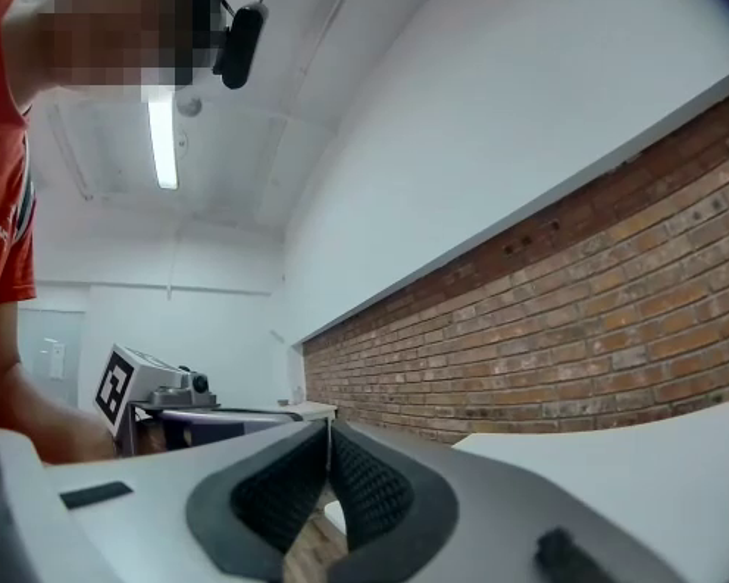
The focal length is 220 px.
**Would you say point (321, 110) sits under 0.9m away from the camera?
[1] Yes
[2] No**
2

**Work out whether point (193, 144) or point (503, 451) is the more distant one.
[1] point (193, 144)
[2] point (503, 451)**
1

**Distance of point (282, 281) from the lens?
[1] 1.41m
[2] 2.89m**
2

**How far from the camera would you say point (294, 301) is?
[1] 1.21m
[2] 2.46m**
2

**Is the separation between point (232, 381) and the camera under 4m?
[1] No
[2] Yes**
2

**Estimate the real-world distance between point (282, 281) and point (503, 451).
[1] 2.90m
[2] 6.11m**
1

